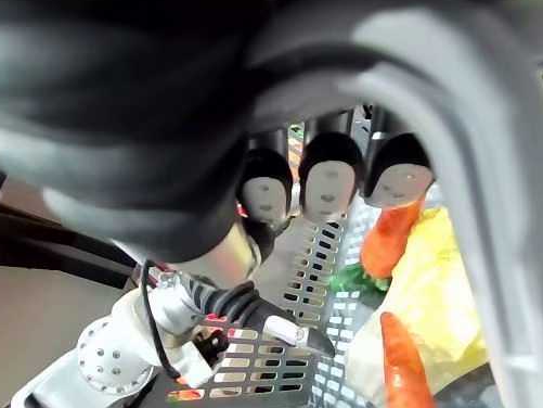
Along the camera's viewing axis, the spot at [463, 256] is 6 centimetres out.
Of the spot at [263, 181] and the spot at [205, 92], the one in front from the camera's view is the spot at [205, 92].
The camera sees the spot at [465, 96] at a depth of 5 centimetres.
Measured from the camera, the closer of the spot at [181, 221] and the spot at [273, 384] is the spot at [181, 221].
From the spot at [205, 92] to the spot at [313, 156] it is 5 centimetres.
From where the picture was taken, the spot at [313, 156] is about 10 centimetres away.
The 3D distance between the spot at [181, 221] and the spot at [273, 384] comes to 34 centimetres.
